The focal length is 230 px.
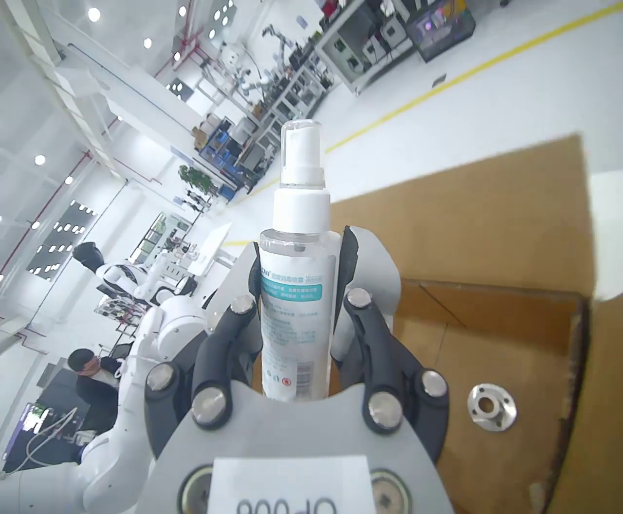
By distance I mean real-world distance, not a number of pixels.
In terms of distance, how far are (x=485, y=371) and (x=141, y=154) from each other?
8.355m

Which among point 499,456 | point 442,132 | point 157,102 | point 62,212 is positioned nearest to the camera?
point 499,456

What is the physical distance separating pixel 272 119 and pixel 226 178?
2.067m

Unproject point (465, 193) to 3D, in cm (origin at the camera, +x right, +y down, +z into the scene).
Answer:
(14.6, -5.0, 19.9)

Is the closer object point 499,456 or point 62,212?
point 499,456

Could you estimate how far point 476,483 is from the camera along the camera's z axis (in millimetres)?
244

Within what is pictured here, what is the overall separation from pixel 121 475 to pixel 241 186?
636.4 centimetres

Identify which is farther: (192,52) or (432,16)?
(192,52)

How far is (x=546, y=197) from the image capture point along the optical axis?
154 mm

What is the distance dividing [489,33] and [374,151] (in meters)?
1.265

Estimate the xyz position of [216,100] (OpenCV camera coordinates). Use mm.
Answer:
(-2052, -3696, 5611)

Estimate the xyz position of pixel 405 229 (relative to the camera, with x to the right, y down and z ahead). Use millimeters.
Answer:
(120, -24, 264)

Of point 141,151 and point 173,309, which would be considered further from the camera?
point 141,151

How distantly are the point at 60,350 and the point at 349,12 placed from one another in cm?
884.0

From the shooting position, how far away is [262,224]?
353.7 cm

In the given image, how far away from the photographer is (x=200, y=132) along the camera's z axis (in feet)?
18.116

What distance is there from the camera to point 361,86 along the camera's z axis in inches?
128.90

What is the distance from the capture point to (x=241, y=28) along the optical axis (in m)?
5.524

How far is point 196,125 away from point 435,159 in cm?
597.4

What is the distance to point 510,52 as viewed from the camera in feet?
4.458

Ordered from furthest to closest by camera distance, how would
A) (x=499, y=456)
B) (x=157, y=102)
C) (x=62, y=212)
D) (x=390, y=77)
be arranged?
(x=62, y=212)
(x=157, y=102)
(x=390, y=77)
(x=499, y=456)

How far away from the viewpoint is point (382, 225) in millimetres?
288

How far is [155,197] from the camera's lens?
690.2 cm
